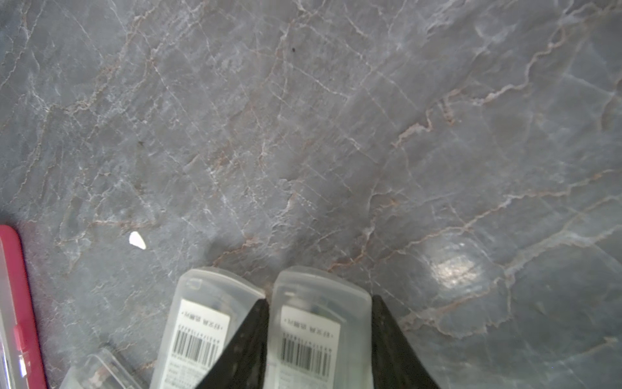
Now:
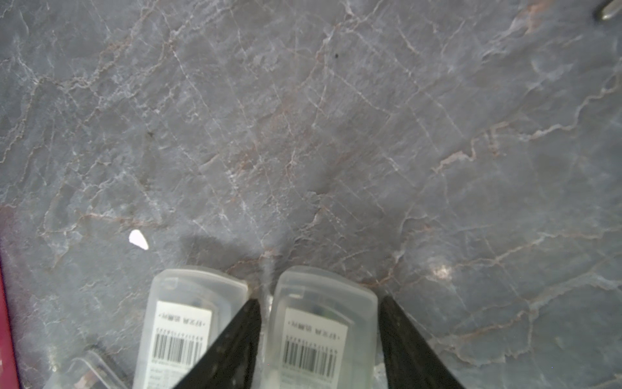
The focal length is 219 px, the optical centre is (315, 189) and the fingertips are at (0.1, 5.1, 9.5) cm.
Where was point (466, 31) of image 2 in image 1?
[409, 9]
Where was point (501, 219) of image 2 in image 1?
[464, 185]
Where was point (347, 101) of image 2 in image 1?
[307, 90]
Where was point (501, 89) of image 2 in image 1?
[449, 58]
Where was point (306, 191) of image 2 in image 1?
[278, 178]
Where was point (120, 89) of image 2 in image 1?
[113, 106]
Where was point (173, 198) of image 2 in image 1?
[164, 199]
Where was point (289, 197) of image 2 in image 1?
[263, 186]
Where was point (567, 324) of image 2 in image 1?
[546, 287]
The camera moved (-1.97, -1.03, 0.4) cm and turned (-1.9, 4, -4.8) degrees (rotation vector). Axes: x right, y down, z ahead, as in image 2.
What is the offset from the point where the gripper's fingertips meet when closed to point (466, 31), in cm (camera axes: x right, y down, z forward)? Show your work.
Match in image 1: (409, 9)
Lens distortion: small
Without the rotation = (409, 9) rotated by (1.9, -4, 4.8) degrees = (408, 10)
Shift in x = 408 - 466 = -58 px
Pixels from centre = 408 - 315 = 93 px
Depth = (focal length · move right - pixels from centre · move ahead) / shift = (219 · (-1.97) - 93 · 0.4) / (-58) = (-431.43 - 37.2) / (-58) = -468.63 / (-58) = 8.1 cm
Right of the camera ≈ 5.6 cm
Down from the camera ≈ -5.4 cm
Offset = (right, down, depth) - fingertips = (5.6, -5.4, 8.1) - (0.1, 5.1, 9.5) = (5.5, -10.5, -1.4) cm
Between the fingers? no
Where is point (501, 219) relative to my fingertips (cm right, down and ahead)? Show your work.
Match in image 1: (464, 185)
Lens distortion: small
Without the rotation = (464, 185) rotated by (1.9, -4, 4.8) degrees = (443, 189)
Shift in x = 443 - 501 = -58 px
Pixels from centre = 443 - 315 = 128 px
Depth = (focal length · move right - pixels from centre · move ahead) / shift = (219 · (-1.97) - 128 · 0.4) / (-58) = (-431.43 - 51.2) / (-58) = -482.63 / (-58) = 8.3 cm
Right of the camera = (x - centre x) · depth / focal length = (501 - 315) · 8.3 / 219 = 7.0 cm
Down from the camera = (y - centre y) · depth / focal length = (219 - 189) · 8.3 / 219 = 1.1 cm
Offset = (right, down, depth) - fingertips = (7.0, 1.1, 8.3) - (0.1, 5.1, 9.5) = (6.9, -4.0, -1.2) cm
Between the fingers? no
